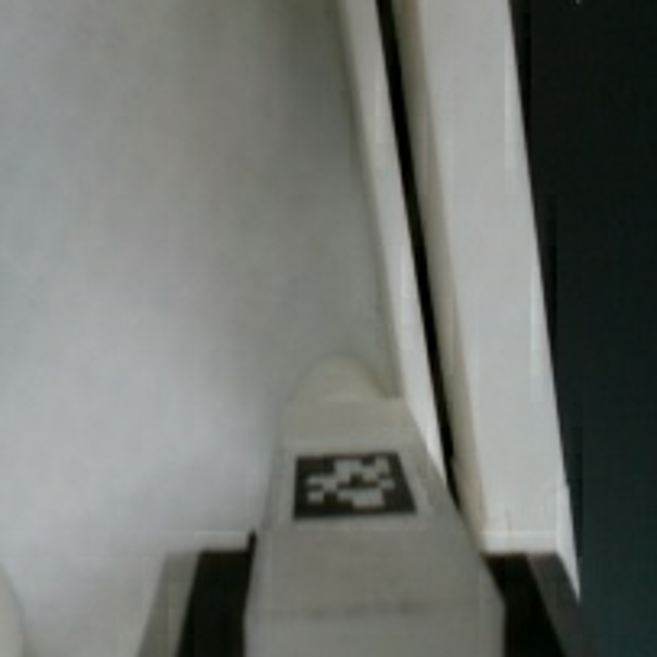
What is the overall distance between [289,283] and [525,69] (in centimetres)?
7.4

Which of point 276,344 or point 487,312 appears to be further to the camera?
point 276,344

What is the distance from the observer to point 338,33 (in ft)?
0.451

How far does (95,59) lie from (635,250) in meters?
0.155

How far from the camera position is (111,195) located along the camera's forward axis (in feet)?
0.461

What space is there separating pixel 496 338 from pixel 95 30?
0.114 meters

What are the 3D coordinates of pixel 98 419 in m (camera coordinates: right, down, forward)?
(-0.065, 0.014, 0.146)

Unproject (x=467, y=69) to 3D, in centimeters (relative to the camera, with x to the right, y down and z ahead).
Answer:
(3.2, -3.4, 11.8)

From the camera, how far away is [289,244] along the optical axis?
143 millimetres

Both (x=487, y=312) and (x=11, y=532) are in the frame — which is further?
(x=11, y=532)

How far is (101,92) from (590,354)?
0.145 m

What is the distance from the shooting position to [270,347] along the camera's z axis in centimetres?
14.5

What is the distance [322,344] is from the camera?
0.146 m

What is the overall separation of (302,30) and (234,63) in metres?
0.019

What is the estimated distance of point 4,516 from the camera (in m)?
0.148

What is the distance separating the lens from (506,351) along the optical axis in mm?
124

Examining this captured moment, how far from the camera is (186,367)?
14.5 centimetres

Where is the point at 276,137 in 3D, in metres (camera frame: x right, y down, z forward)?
(-0.014, -0.030, 0.140)

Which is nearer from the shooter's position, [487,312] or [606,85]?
[487,312]

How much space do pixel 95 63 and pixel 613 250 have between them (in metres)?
0.149

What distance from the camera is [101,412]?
5.73 inches
